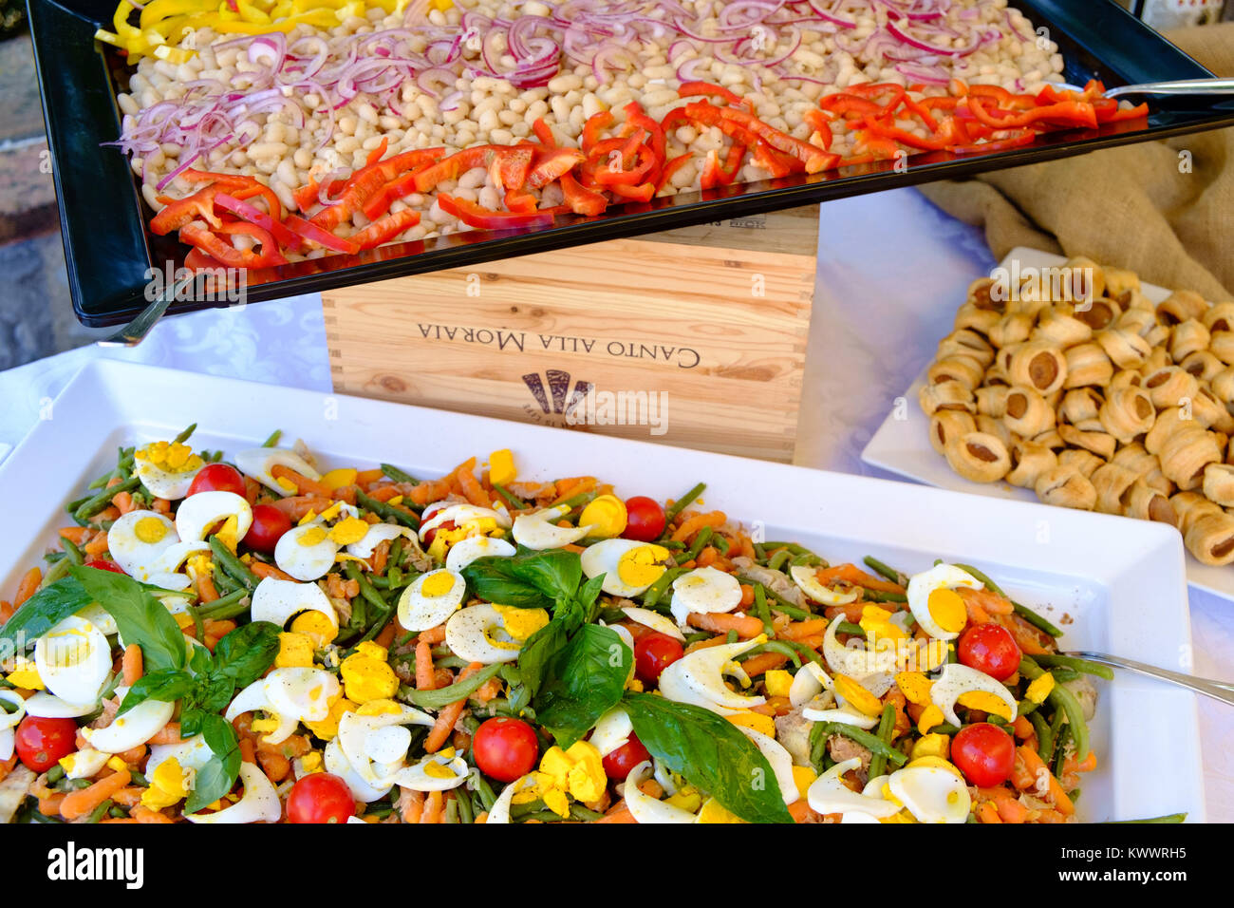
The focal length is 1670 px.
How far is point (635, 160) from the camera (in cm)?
98.4
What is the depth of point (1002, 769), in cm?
86.3
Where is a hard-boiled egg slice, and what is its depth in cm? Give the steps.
Location: (710, 678)
Edge pixels: (661, 689), (764, 641)
Span in pixels = sqrt((764 - 661)^2 + (689 - 641)^2) = 114 px
Actual span ≈ 6.0 cm
Distance from the camera = focal length * actual span / span in pixels = 1670 * 6.0 / 114 = 87.9 cm
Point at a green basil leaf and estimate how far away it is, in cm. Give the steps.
Location: (708, 755)
Edge pixels: (626, 694), (791, 818)
Span in pixels = sqrt((791 - 626)^2 + (818 - 694)^2) = 206 px
Actual span ≈ 10.2 cm
Distance from the camera = focal length * actual span / span in pixels = 1670 * 10.2 / 206 = 82.7 cm
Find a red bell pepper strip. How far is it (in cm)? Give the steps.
Location: (494, 217)
Edge pixels: (437, 204), (551, 222)
Span in pixels = sqrt((551 - 437)^2 + (222 - 204)^2) = 115 px
Actual span ≈ 6.7 cm
Distance from the camera = focal length * actual span / span in pixels = 1670 * 6.7 / 115 = 97.3 cm
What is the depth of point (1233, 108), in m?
1.022
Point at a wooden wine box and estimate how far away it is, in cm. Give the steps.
Location: (604, 336)
Edge pixels: (329, 344), (807, 329)
Span in pixels = sqrt((807 - 329)^2 + (344 - 329)^2) = 478 px
Actual span ≈ 31.1 cm
Distance from the camera = focal length * actual span / span in pixels = 1670 * 31.1 / 478 = 108.7 cm
